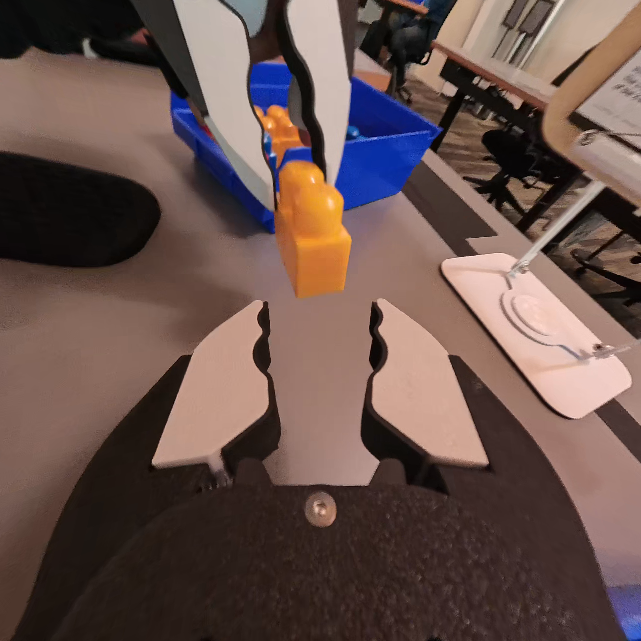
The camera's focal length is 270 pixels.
Of the spot at pixel [544, 29] and the spot at pixel [471, 83], the camera is farther from the spot at pixel [544, 29].
Measured from the camera, the spot at pixel [462, 12] is 3778 mm away.
Comparing how far the spot at pixel [412, 141] and the spot at pixel [182, 343] are from the camera, the nearer is the spot at pixel [182, 343].
Taking the spot at pixel [398, 409] as the reference, the spot at pixel [386, 79] is farther away by 611 mm.
As the crow flies, the spot at pixel [544, 29] to the spot at pixel [182, 343] is 5805 mm.
